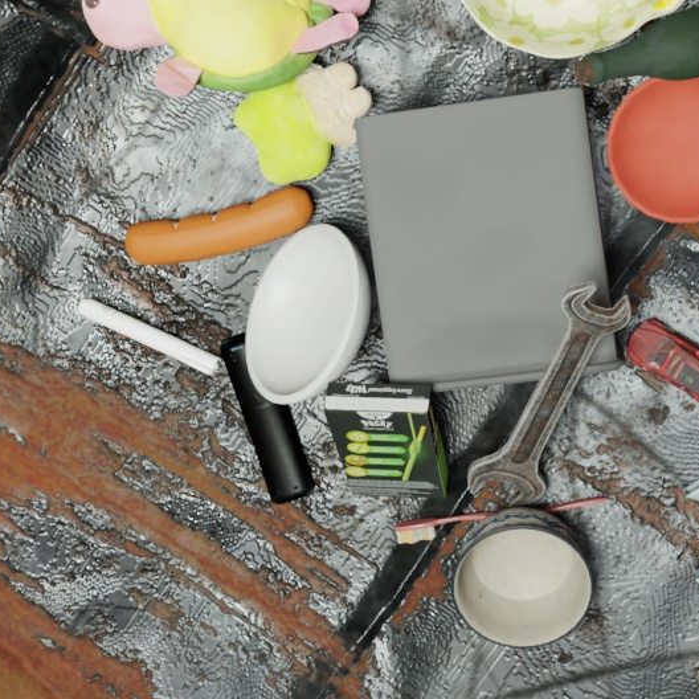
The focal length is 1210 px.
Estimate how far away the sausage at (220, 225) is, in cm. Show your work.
Opposite edges: (126, 251), (313, 205)
Physical span across the line of sight: about 16.3 cm
Span in pixels = sqrt((313 - 126)^2 + (251 - 205)^2) = 193 px
Depth = focal length * physical span / span in pixels = 1210 * 16.3 / 193 = 102.2 cm
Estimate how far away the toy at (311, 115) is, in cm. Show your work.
Opposite edges: (258, 158), (371, 95)
Physical span across the line of sight: about 10.8 cm
Span in pixels = sqrt((371 - 258)^2 + (158 - 95)^2) = 129 px
Depth = focal length * physical span / span in pixels = 1210 * 10.8 / 129 = 101.3 cm
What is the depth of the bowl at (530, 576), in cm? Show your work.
Opposite edges: (450, 578), (592, 578)
Physical span across the line of sight: about 11.7 cm
Span in pixels = 592 - 450 = 142 px
Depth = focal length * physical span / span in pixels = 1210 * 11.7 / 142 = 99.7 cm
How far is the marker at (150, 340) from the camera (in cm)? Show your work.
Opposite edges: (78, 304), (220, 370)
Physical span across the line of sight: about 13.5 cm
Span in pixels = sqrt((220 - 78)^2 + (370 - 304)^2) = 157 px
Depth = focal length * physical span / span in pixels = 1210 * 13.5 / 157 = 104.0 cm
